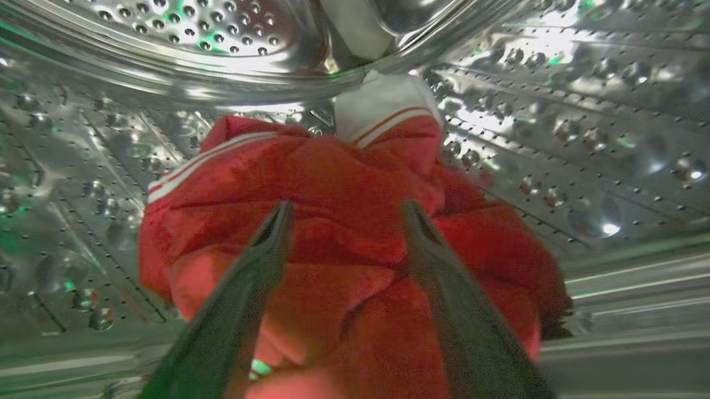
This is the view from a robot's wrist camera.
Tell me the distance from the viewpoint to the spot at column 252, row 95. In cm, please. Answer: 28.2 cm.
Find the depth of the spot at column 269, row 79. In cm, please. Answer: 29.0 cm.
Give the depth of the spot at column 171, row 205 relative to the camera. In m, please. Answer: 0.150 m.
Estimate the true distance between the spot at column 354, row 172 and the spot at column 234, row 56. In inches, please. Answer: 8.6 in.
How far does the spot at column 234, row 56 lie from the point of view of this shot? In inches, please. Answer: 10.9 in.
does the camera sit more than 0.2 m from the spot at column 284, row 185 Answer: Nope.
